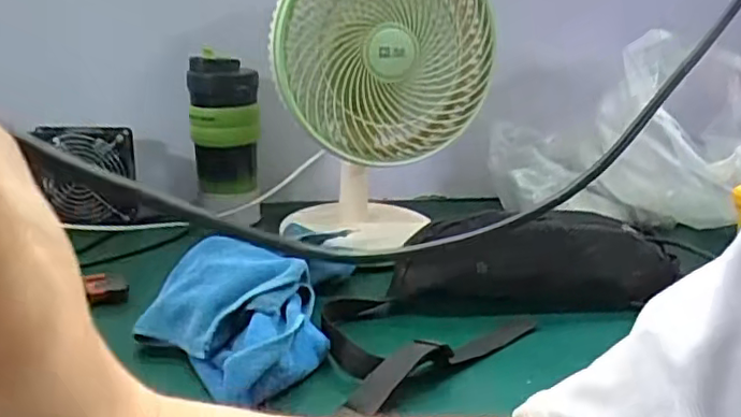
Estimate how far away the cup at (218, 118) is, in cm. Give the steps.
Endpoints: (221, 57), (227, 197)
Real size ~ 17.7 cm
Apparent size = sqrt((227 - 221)**2 + (197 - 57)**2) = 140 px
Focal length ~ 650 px
Depth = focal length * real size / apparent size = 650 * 17.7 / 140 = 82.2 cm
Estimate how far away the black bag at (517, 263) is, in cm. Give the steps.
Endpoints: (393, 271), (679, 263)
Real size ~ 27.9 cm
Apparent size = sqrt((679 - 393)**2 + (271 - 263)**2) = 286 px
Depth = focal length * real size / apparent size = 650 * 27.9 / 286 = 63.4 cm
